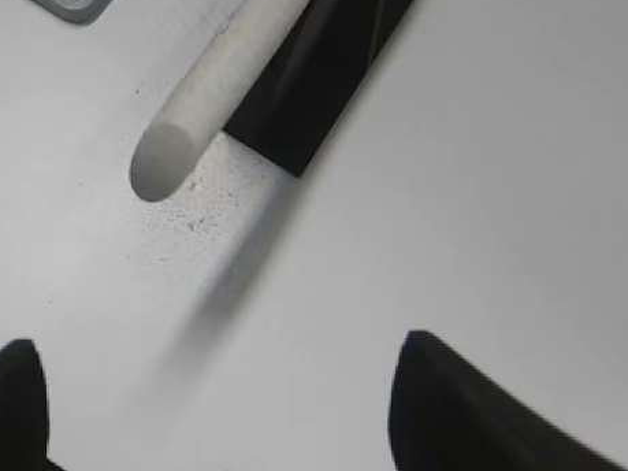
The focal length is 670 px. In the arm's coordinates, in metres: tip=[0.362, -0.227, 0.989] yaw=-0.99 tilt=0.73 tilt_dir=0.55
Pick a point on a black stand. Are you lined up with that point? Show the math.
Black stand: at (331, 49)
Going straight down, the gripper lands at: (206, 433)
Error right in the image ≈ 0.070 m
Error up in the image ≈ 0.204 m
Image right, in the arm's axes = (cos(yaw), sin(yaw)) = (cos(-0.99), sin(-0.99)) = (0.549, -0.836)
Image up, in the arm's axes = (-sin(yaw), cos(yaw)) = (0.836, 0.549)
Move = error right × image right + error up × image up = 0.070 × (0.549, -0.836) + 0.204 × (0.836, 0.549) = (0.209, 0.053) m
New position = tip + move = (0.362, -0.227) + (0.209, 0.053) = (0.571, -0.174) m
Length of the move = √(0.209² + 0.053²) = 0.216 m
Lined up (within 0.02 m)? 0.216 ≥ 0.02, so no
